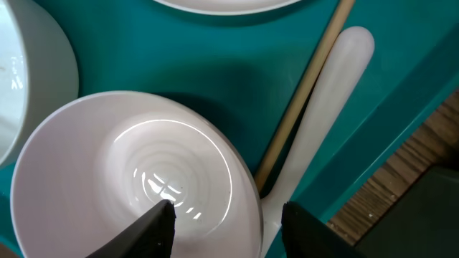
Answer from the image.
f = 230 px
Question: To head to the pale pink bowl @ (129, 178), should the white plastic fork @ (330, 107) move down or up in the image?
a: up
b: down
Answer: b

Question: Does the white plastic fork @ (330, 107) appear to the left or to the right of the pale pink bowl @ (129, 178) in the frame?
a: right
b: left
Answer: a

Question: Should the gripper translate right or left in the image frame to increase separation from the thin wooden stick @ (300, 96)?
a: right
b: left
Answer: b

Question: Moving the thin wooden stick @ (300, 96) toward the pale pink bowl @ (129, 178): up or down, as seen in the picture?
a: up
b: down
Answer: b

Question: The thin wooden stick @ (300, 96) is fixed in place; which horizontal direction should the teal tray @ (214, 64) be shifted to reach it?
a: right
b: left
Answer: a

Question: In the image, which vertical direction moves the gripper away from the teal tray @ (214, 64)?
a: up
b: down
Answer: b

